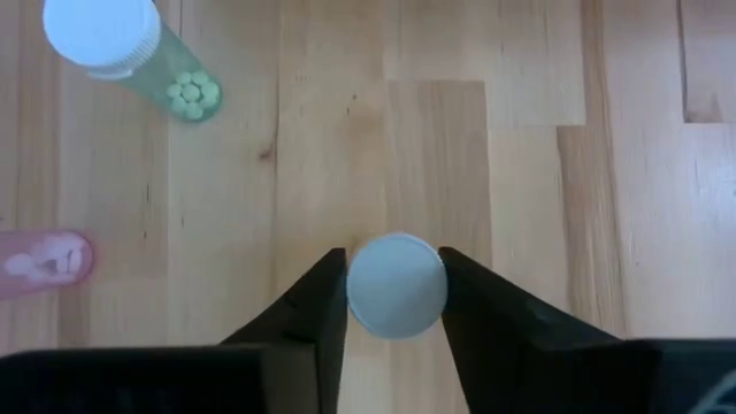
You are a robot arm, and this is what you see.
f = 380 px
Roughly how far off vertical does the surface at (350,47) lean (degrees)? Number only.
90
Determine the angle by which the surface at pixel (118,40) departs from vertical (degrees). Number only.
81
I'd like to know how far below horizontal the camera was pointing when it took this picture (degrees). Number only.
87
